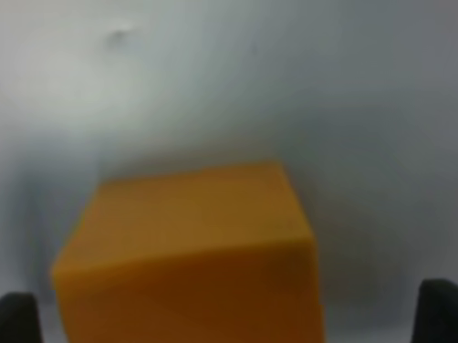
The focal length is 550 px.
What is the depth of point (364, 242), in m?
0.13
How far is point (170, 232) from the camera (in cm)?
9.5
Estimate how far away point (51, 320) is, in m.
0.13
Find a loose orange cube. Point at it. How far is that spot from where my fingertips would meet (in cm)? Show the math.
Where the fingertips would meet: at (215, 312), depth ~ 12.0 cm
Loose orange cube: at (193, 274), depth ~ 8.8 cm
Forward = object depth - fingertip depth = 8.8 - 12.0 = -3.2 cm
Right of the fingertips ~ -0.4 cm
Down from the fingertips ~ -1.4 cm
Total distance = sqrt(forward**2 + right**2 + down**2) = sqrt((-3.2)**2 + (-0.4)**2 + (-1.4)**2) = 3.5 cm
